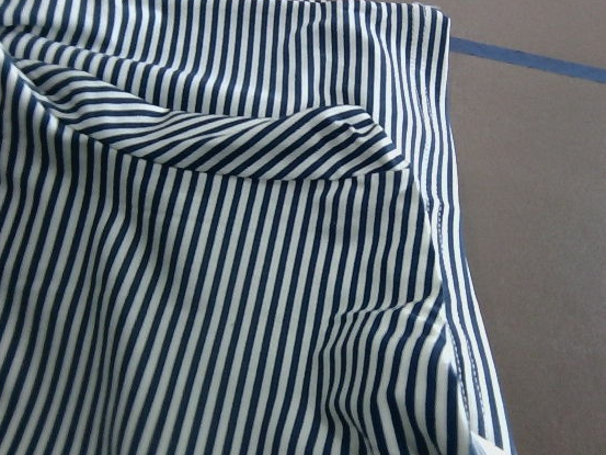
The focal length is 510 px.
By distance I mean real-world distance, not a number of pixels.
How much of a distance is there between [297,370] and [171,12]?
187mm

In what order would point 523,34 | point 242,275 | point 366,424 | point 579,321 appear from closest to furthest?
point 366,424
point 242,275
point 579,321
point 523,34

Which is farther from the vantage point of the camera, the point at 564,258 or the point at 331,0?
the point at 331,0

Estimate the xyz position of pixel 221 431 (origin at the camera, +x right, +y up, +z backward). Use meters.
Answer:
(-0.030, -0.076, -0.191)

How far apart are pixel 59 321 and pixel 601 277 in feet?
0.806

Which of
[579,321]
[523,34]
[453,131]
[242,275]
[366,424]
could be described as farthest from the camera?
[523,34]

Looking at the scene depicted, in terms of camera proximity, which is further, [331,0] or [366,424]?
[331,0]

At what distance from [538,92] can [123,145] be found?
221 mm

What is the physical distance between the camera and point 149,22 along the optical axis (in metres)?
0.254

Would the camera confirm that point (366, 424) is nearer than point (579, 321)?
Yes

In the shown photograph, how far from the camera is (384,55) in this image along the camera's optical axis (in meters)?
0.257

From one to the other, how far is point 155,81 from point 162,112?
16mm

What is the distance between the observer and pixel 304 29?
0.862 ft

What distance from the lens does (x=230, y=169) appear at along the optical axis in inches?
8.80

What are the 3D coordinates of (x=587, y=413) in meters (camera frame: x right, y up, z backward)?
(0.127, -0.083, -0.223)

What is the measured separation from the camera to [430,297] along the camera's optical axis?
204 millimetres

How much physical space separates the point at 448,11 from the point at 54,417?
0.922ft

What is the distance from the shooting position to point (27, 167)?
214 millimetres

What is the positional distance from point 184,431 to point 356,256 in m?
0.096

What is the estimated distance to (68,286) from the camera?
0.206 m

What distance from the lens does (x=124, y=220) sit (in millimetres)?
215

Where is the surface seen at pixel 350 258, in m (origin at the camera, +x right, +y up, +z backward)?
(0.020, -0.013, -0.218)

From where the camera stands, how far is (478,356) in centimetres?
21.9
